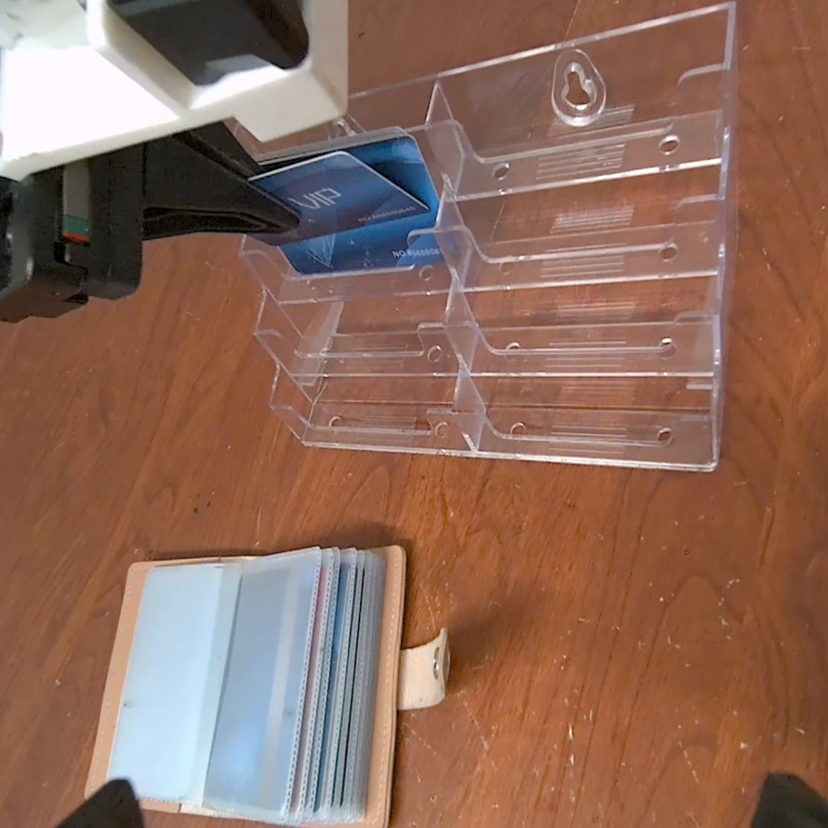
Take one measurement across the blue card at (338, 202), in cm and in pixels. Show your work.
True size ≈ 3.1 cm
Endpoints: (327, 154), (345, 231)
Apparent size = √((345 - 327)² + (231 - 154)²) = 79 px
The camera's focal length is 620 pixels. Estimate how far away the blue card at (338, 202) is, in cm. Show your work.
Depth = focal length × true size / apparent size = 620 × 3.1 / 79 = 24.3 cm
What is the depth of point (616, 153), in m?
0.301
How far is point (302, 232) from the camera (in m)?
0.263
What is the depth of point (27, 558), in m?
0.382
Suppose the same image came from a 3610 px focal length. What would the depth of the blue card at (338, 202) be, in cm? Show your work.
Depth = focal length × true size / apparent size = 3610 × 3.1 / 79 = 141.7 cm
